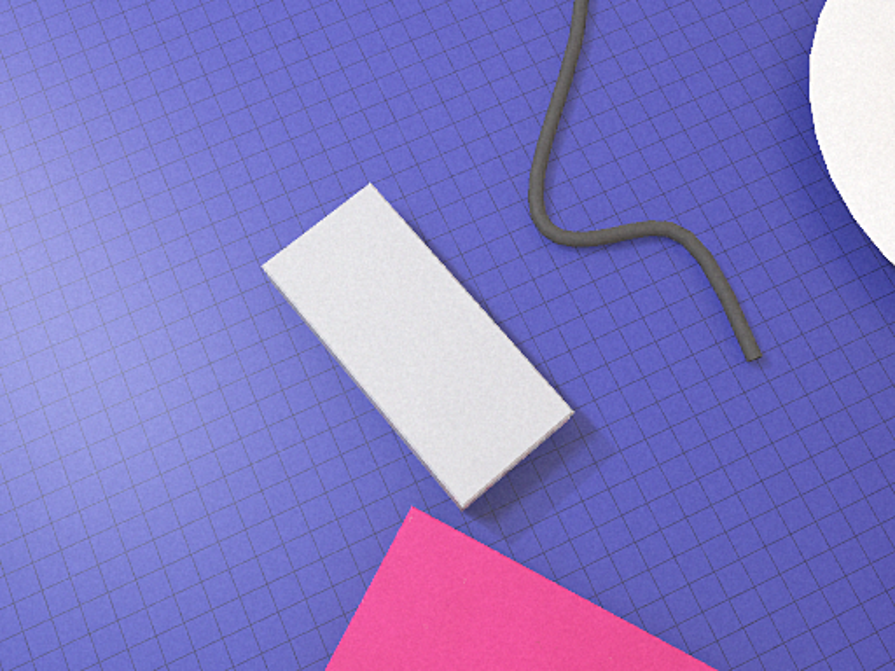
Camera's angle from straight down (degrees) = 15
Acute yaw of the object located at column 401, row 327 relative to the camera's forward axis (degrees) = 40
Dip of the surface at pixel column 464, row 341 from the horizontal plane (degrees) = 0
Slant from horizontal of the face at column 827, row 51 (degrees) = 13
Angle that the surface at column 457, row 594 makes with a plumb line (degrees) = 90
